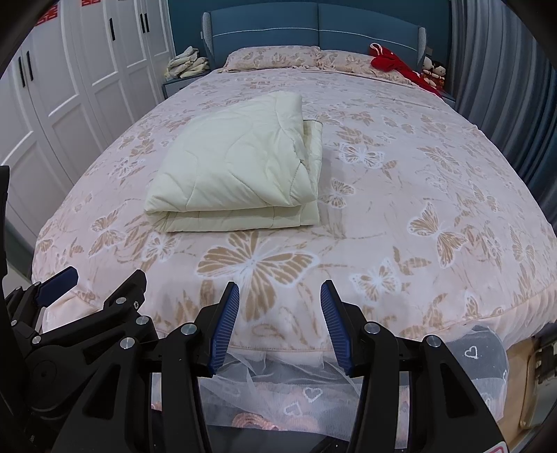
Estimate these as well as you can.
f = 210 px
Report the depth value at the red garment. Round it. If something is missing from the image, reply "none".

42in.

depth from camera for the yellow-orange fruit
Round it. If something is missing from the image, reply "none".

none

